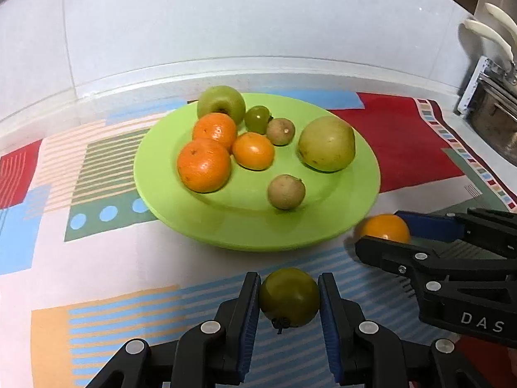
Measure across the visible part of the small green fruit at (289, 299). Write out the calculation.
Physical size ≈ 2.8 cm
Endpoints: (279, 269), (299, 327)
Size in pixels = √((299 − 279)² + (327 − 269)²) = 61 px
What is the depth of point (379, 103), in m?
0.350
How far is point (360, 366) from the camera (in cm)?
6.5
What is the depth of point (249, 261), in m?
0.163
